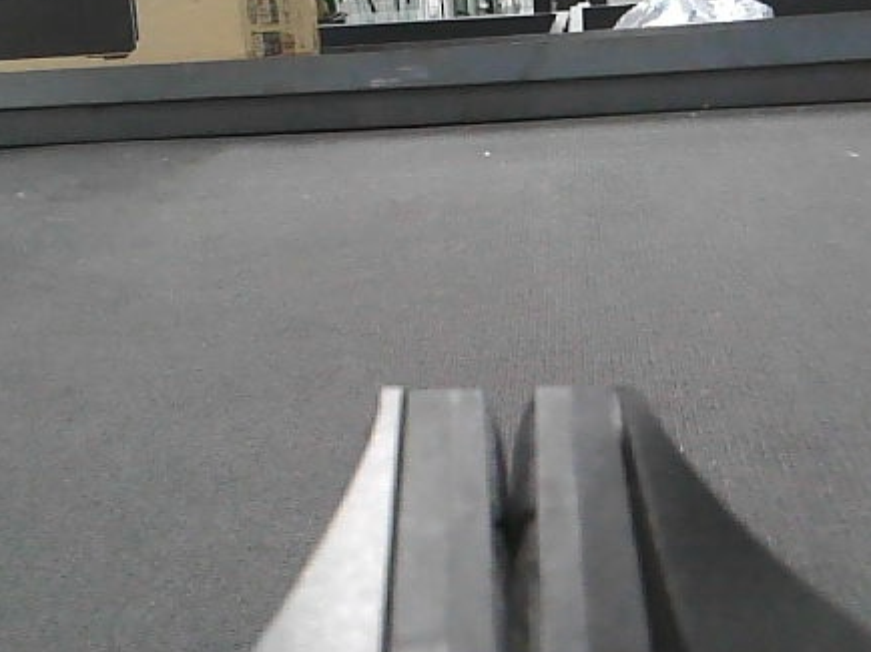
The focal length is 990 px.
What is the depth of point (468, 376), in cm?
48.7
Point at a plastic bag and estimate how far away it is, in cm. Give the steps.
Location: (675, 9)
Opposite edges: (629, 11), (755, 1)
Size in the image = √((755 − 629)² + (11 − 1)²) = 126 px
True size ≈ 20.7 cm
Depth = focal length × true size / size in the image = 990 × 20.7 / 126 = 162.6 cm
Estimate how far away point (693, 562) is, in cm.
8.2
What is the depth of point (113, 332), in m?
0.571
